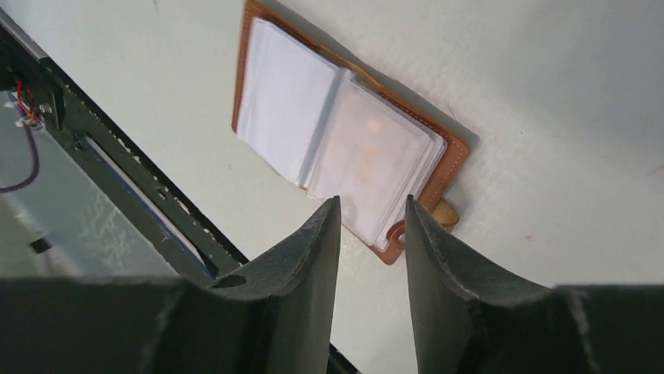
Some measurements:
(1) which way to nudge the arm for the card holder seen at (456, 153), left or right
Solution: Right.
